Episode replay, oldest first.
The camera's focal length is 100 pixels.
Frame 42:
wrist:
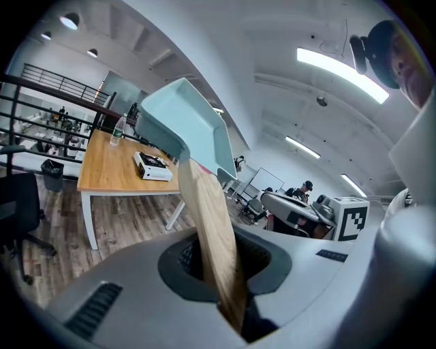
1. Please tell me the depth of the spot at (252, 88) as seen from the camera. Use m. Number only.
2.197
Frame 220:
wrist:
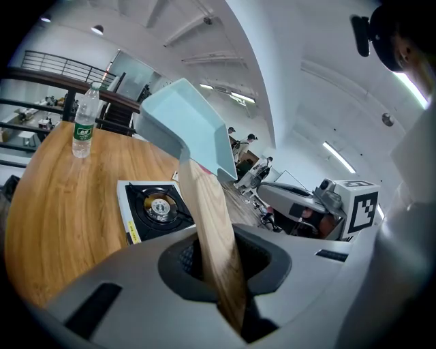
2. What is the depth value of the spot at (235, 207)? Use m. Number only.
2.545
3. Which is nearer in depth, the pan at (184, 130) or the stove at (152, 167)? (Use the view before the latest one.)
pan
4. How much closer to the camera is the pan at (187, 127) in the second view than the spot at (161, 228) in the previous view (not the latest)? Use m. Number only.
0.976
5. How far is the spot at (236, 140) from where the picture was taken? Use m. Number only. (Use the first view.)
4.948
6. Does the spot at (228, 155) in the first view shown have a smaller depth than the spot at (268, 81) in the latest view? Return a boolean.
true
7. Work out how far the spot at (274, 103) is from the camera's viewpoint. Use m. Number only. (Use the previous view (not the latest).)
2.519
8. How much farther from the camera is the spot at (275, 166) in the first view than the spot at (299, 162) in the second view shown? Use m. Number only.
0.737
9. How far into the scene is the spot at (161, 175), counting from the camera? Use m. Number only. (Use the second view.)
0.582
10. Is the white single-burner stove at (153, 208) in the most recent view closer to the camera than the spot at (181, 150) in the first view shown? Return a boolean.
false
